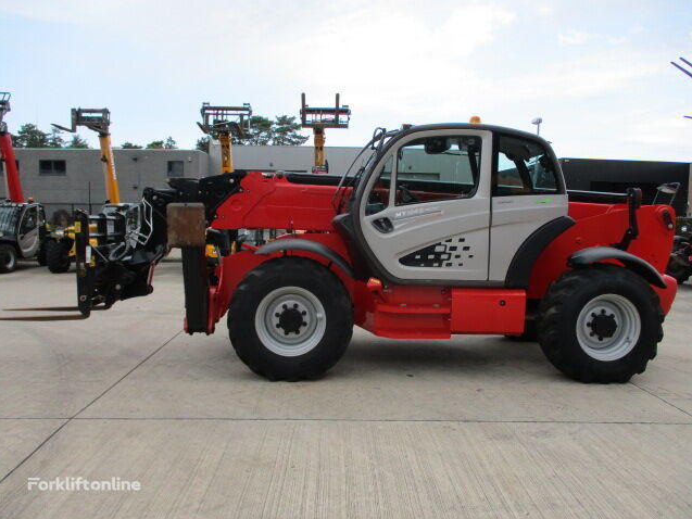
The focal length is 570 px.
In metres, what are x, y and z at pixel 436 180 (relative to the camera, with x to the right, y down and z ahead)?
(0.88, -0.77, 5.57)

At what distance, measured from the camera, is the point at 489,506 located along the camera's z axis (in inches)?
125

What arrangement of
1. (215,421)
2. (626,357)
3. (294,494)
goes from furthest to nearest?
(626,357)
(215,421)
(294,494)

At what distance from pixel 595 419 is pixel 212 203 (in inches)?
158

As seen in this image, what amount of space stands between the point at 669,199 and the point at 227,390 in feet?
17.1

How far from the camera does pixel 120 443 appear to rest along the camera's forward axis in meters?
3.88

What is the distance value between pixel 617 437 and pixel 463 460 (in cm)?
127

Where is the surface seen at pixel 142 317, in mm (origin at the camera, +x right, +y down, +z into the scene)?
(-3054, 873, 8591)

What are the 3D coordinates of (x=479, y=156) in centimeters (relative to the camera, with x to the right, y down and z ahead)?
(126, -97, 538)

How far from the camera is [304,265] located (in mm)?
5343

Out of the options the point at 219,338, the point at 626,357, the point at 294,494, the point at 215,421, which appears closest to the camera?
the point at 294,494

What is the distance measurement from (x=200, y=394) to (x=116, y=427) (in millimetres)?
887

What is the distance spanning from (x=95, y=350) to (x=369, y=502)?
14.7ft

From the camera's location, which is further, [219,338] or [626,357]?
[219,338]

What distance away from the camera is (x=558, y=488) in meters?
3.37

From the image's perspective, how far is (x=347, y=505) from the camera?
125 inches

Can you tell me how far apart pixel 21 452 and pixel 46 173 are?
1413 inches

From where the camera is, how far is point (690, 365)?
20.4 feet

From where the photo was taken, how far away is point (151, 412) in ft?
14.7

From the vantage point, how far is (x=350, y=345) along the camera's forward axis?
690 centimetres

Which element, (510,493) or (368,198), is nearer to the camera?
(510,493)

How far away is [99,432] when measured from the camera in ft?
13.3

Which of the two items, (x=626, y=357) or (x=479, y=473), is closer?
(x=479, y=473)
